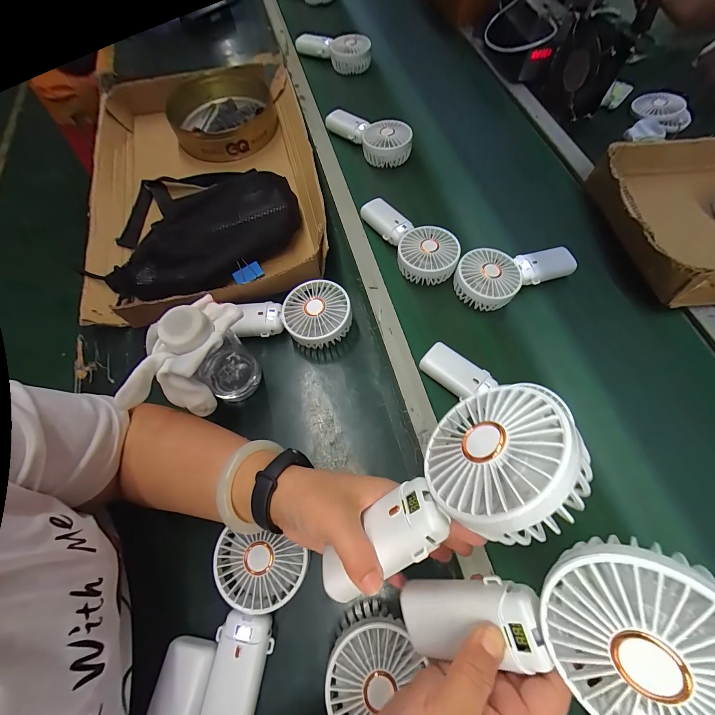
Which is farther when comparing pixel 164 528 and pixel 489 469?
pixel 164 528

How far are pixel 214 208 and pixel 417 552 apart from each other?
1.634ft

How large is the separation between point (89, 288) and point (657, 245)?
77.3 cm

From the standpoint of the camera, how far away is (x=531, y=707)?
176mm

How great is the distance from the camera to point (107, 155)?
1.777ft

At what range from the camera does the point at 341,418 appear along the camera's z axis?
1.308 feet

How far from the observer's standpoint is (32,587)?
18.5 centimetres

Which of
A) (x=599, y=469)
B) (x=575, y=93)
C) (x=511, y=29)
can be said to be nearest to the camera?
(x=599, y=469)

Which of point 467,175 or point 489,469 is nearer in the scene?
point 489,469

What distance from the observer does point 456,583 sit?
0.228 meters

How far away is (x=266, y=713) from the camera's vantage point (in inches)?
11.46

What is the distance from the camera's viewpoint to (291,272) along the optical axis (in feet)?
1.391

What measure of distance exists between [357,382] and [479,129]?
0.650 metres

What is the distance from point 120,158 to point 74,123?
63.4 cm

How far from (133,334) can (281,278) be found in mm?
222

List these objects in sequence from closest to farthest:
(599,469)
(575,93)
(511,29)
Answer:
(599,469) → (575,93) → (511,29)

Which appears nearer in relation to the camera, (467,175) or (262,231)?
(262,231)

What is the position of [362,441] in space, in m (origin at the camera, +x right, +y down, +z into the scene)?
(0.006, 0.101, 0.391)

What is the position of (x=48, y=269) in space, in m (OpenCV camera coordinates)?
(-1.427, -0.407, 1.504)

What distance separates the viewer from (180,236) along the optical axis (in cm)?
45.2

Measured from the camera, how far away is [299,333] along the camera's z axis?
397mm

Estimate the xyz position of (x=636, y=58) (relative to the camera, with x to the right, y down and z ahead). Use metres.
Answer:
(0.622, -0.668, 0.727)

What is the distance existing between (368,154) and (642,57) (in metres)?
0.710
